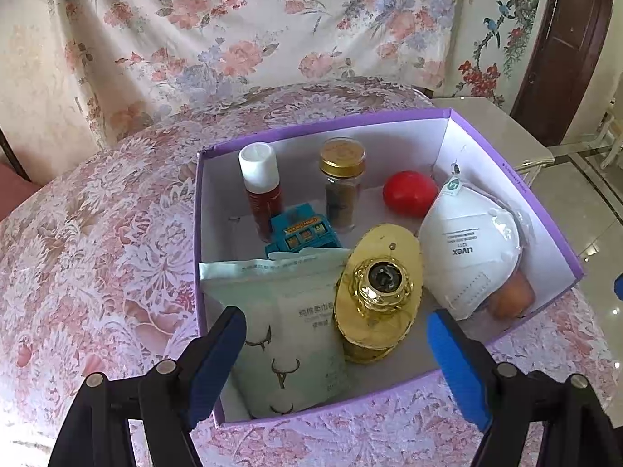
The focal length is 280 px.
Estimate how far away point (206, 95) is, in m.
0.682
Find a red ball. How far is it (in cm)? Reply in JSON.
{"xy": [408, 193], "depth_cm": 31.2}
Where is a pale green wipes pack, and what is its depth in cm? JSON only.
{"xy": [290, 332], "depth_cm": 17.8}
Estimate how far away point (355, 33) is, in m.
0.683
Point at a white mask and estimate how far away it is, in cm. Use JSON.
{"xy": [472, 255], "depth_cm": 24.0}
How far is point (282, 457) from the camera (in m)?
0.190
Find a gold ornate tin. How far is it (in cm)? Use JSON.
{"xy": [379, 286], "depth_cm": 20.1}
